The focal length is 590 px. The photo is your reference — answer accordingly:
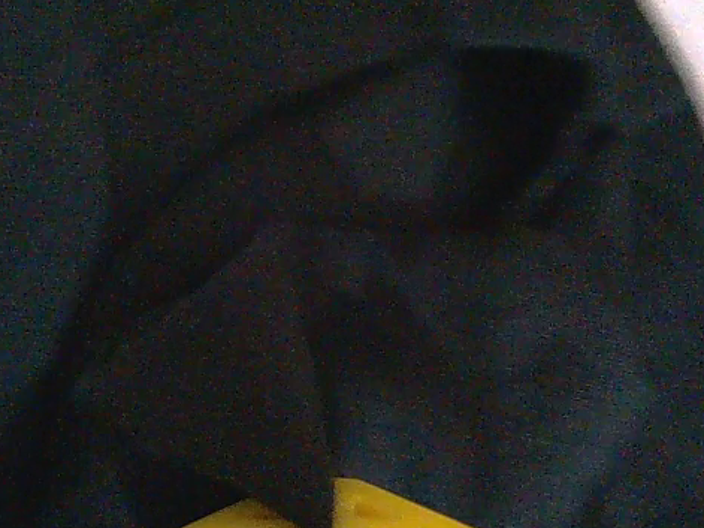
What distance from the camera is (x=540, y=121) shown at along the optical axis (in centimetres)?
14.7

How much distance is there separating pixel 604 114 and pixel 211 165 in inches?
3.82

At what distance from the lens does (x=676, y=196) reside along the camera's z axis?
163mm

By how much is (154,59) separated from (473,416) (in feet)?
0.340

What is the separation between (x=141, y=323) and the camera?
11.8cm

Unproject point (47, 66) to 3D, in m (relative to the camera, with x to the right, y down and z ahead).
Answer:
(-0.065, -0.042, 0.122)

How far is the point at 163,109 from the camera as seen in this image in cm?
12.7

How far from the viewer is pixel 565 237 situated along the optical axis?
5.69 inches

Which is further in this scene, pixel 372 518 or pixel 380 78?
pixel 380 78

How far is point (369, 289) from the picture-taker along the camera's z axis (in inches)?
4.98

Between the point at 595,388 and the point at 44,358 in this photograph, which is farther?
the point at 595,388

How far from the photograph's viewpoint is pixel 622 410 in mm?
143

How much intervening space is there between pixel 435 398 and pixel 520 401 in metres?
0.021

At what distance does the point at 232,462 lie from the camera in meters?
0.087

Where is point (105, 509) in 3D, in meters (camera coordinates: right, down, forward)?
(-0.048, 0.048, 0.110)

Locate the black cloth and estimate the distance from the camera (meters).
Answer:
[269, 383], 0.097 meters

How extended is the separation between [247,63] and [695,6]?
12.8cm
